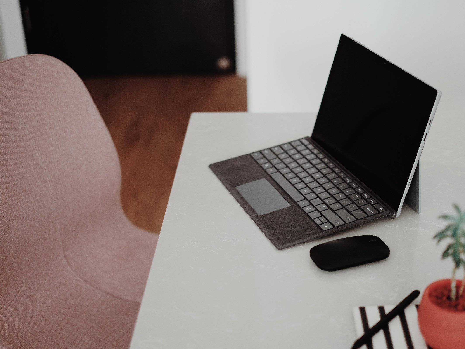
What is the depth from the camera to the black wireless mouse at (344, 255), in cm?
70.3
